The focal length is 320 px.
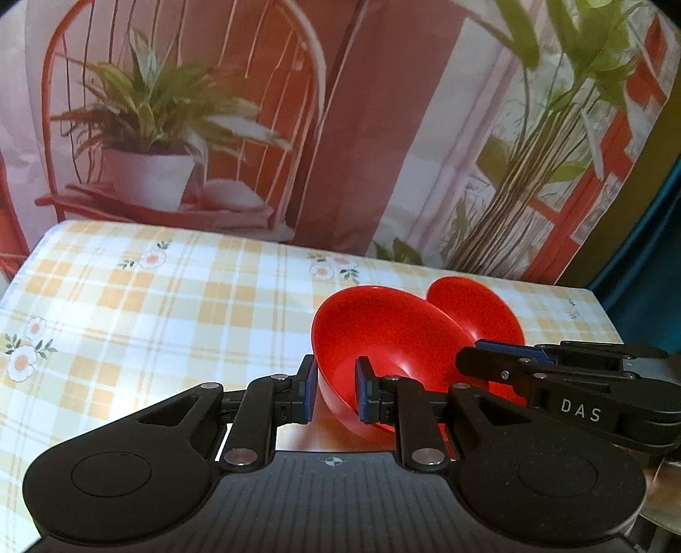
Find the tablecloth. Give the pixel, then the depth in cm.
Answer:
[170, 306], 26.9 cm

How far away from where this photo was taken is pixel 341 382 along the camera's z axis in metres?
0.198

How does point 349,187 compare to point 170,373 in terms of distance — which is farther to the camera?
point 349,187

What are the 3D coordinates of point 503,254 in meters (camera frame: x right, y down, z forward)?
(0.286, -0.056, 0.481)

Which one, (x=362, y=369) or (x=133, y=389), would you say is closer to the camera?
(x=362, y=369)

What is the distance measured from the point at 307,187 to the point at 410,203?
14.3 centimetres

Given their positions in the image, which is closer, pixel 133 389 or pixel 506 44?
pixel 133 389

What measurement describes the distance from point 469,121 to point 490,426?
1.251 ft

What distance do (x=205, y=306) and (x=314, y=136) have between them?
9.12 inches

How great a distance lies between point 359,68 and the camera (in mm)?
287

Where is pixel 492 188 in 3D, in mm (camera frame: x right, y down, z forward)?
(227, -142, 399)

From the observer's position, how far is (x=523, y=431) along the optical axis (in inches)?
2.41

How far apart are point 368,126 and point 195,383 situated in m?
0.329

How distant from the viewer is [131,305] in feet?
0.836

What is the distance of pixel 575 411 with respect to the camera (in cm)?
10.1

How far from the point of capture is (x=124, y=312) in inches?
9.76

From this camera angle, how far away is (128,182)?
364mm

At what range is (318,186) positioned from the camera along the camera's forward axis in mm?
409
